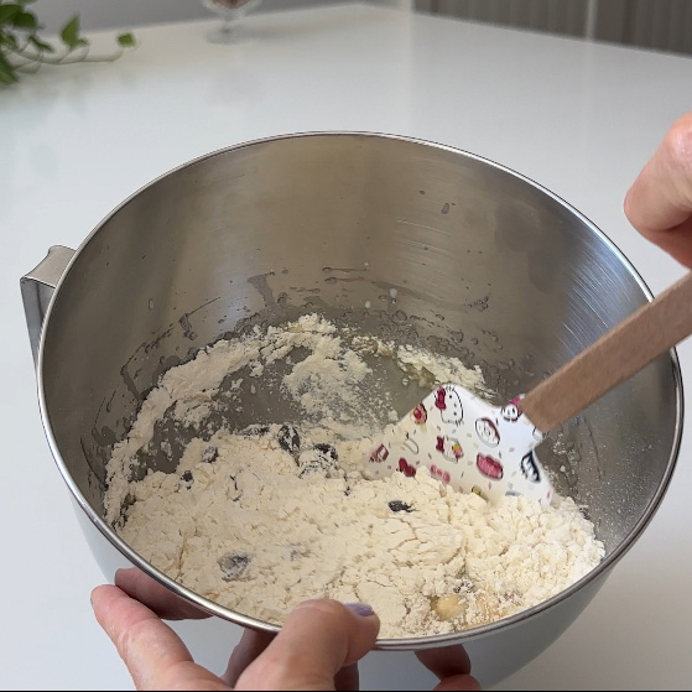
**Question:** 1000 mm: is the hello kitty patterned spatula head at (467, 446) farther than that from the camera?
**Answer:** no

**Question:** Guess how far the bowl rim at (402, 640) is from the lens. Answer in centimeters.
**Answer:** 37.3 cm

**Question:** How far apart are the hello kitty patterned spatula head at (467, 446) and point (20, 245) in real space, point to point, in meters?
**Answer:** 0.259 m

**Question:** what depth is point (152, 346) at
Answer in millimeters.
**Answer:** 557 mm

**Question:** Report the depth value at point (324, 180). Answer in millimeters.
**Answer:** 564 mm

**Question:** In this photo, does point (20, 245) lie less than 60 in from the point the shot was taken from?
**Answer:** yes

